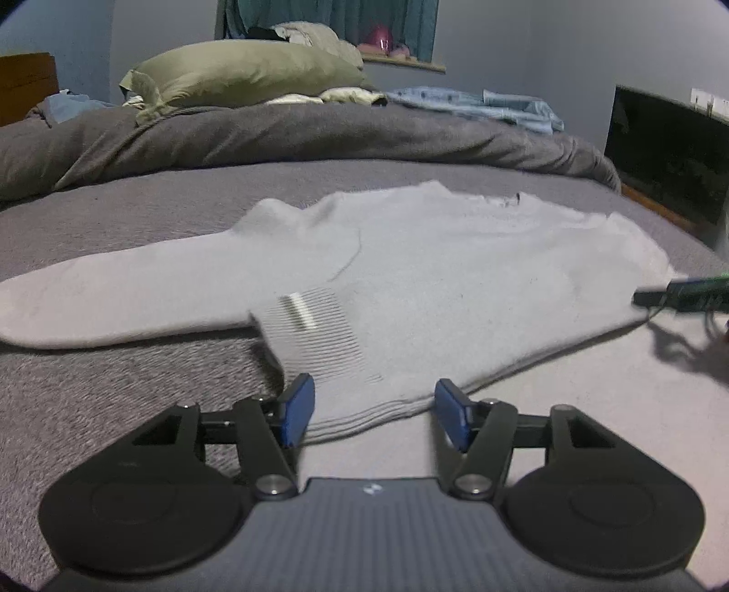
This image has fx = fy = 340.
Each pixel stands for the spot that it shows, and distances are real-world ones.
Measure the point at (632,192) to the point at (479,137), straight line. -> I'd say 39.8 in.
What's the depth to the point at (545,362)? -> It's about 7.8 in away.
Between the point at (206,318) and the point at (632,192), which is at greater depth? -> The point at (632,192) is the farther one.
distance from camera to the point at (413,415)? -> 6.5 in or so.
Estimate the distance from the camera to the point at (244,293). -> It's 9.5 in away.
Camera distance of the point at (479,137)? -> 26.1 in, roughly.
